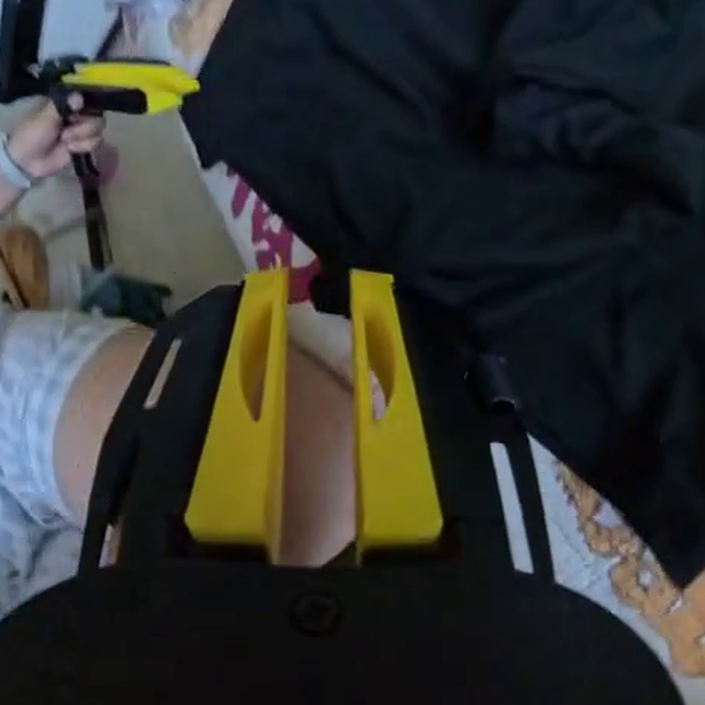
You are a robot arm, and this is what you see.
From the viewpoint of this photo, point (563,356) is 7 inches away.
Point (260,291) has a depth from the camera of 4 inches.
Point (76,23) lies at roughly 67 inches from the camera.
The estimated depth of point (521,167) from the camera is 7 inches.
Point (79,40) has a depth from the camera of 72 inches.
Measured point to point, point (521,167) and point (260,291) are 6 inches apart.
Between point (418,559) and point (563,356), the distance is 5 inches.
